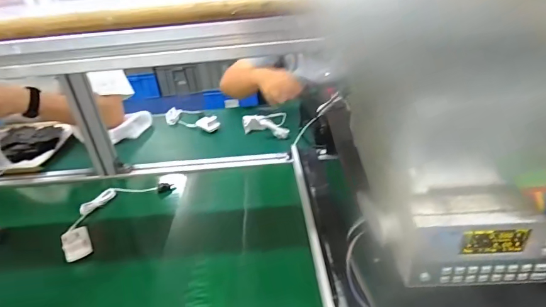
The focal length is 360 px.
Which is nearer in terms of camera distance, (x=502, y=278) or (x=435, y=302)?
(x=502, y=278)

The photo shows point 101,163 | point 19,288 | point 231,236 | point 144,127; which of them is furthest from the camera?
point 144,127

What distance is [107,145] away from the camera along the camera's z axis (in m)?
0.810

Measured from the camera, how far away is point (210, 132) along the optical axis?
0.978 meters

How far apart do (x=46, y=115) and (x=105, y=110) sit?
0.171 metres

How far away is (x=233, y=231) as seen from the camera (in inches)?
27.97

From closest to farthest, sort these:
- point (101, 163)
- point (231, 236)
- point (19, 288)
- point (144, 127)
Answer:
1. point (19, 288)
2. point (231, 236)
3. point (101, 163)
4. point (144, 127)

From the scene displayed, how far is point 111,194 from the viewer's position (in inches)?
29.75

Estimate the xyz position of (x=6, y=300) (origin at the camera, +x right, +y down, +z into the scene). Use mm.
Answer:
(-400, 220, 539)

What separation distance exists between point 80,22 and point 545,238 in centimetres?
44.1

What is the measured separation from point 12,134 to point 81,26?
0.924 metres

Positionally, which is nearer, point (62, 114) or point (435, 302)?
point (435, 302)

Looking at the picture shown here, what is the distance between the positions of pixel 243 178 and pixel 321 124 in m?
0.212

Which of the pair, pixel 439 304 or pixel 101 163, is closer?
pixel 439 304

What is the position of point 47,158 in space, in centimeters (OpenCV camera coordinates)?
(-58.1, 1.2, 92.5)

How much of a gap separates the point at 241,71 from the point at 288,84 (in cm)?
19.1

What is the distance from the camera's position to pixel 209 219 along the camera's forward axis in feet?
2.452

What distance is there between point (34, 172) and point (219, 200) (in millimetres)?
481

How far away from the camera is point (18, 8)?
61.6 cm

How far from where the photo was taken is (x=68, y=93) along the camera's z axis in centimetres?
72.2

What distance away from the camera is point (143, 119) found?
1.025 metres

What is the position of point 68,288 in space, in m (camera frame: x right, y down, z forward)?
(-0.340, 0.224, 0.596)

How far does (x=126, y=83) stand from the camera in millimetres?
1061
